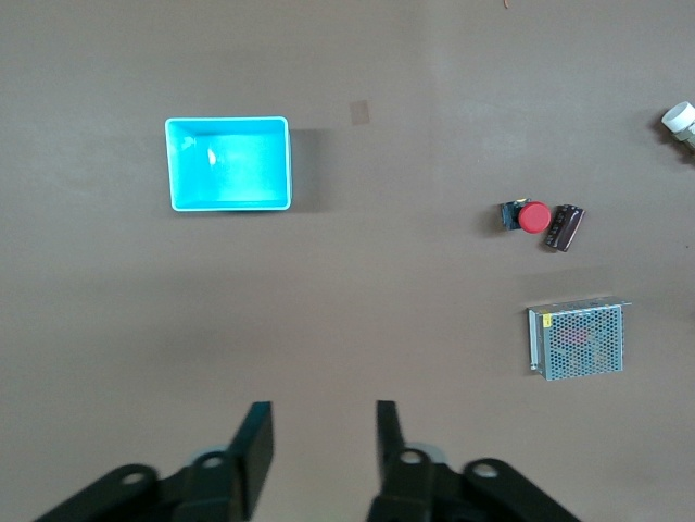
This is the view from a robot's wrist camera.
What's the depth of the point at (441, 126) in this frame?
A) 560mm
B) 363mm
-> A
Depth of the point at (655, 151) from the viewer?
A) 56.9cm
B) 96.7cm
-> A
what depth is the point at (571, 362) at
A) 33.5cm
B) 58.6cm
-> B
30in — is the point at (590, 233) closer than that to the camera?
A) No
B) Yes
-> B
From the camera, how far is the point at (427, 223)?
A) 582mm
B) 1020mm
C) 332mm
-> A
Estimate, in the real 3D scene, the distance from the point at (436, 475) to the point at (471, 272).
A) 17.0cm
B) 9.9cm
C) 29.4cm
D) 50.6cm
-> D
